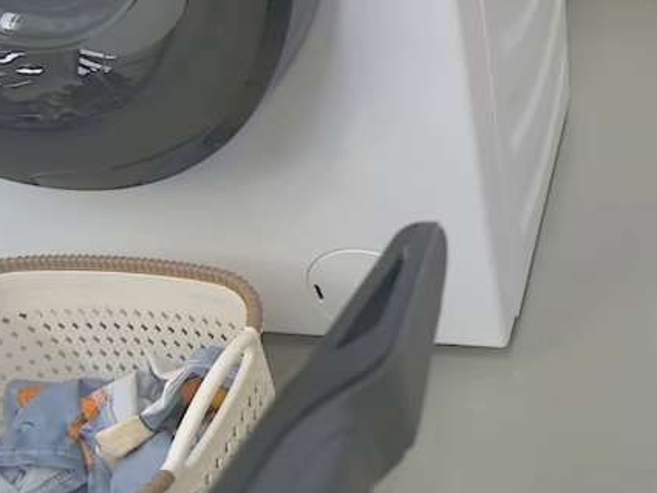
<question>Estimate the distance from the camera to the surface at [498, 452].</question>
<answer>Roughly 58 cm</answer>
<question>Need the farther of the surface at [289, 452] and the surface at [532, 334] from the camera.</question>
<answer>The surface at [532, 334]</answer>
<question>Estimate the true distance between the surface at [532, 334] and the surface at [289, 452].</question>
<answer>Roughly 59 cm</answer>
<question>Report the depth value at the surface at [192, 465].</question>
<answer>Roughly 50 cm</answer>
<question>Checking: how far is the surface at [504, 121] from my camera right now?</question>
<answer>Roughly 55 cm</answer>
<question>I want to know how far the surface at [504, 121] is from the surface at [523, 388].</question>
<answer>Roughly 21 cm</answer>
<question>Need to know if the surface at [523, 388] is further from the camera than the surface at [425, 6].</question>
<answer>Yes</answer>
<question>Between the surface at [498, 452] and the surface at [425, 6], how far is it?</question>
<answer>Roughly 33 cm</answer>
